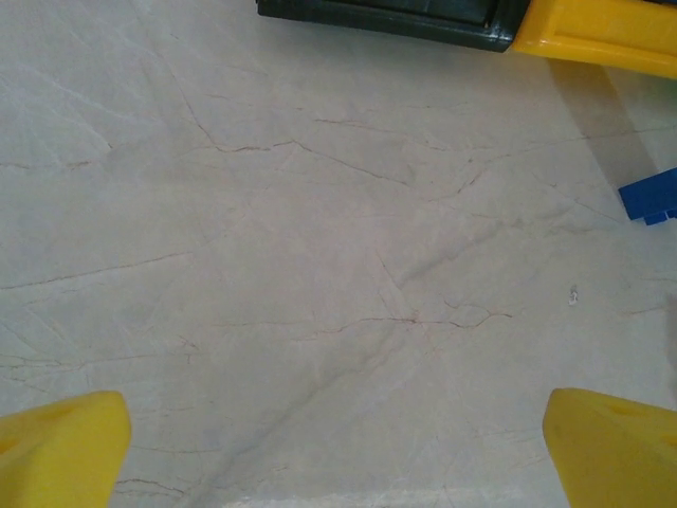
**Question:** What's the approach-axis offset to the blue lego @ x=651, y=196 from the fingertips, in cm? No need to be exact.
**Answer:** 14

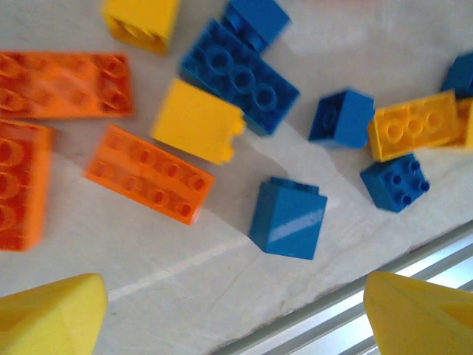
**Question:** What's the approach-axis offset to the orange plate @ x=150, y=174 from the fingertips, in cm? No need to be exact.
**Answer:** 7

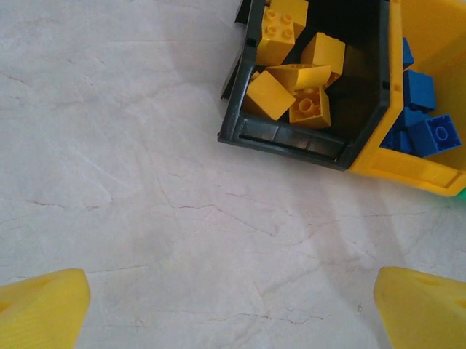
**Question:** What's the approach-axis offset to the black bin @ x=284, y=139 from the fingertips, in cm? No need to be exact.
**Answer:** 15

